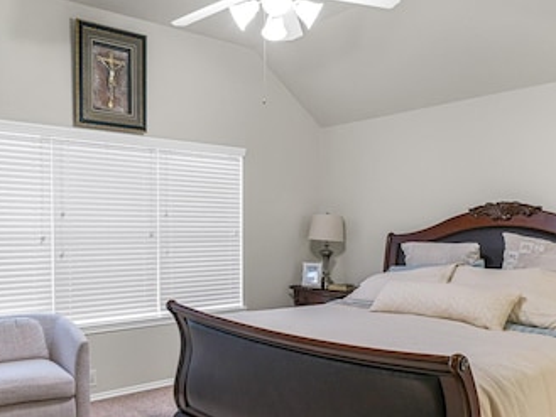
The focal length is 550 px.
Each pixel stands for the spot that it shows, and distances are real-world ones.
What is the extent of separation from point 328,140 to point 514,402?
3.96 m

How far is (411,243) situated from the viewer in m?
4.81

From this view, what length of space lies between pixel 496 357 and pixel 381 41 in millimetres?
2900

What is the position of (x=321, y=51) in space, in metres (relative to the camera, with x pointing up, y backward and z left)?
(1.31, -5.01, -0.35)

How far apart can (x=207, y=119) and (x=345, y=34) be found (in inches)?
52.0

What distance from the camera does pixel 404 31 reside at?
4502mm

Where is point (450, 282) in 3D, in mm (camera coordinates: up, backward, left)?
(-539, -3985, -1203)

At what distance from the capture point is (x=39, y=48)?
398 cm

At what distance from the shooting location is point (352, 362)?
7.80ft

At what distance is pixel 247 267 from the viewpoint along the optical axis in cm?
520

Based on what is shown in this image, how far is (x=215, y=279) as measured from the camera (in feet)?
16.3

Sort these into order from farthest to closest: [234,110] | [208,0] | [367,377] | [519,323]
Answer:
[234,110], [208,0], [519,323], [367,377]

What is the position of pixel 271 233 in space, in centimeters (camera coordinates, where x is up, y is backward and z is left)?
(-26, -543, 8)

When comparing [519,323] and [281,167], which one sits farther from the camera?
[281,167]

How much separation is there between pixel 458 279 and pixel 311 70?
2371 mm

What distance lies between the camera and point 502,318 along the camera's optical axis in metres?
3.38

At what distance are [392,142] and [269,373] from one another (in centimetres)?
310

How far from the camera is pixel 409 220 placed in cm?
516

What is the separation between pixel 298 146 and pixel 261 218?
89cm

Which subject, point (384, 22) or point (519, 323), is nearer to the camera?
point (519, 323)

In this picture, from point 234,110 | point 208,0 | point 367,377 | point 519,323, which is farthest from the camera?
point 234,110

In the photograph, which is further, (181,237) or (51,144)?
(181,237)

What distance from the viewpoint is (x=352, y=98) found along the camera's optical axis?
5379 mm
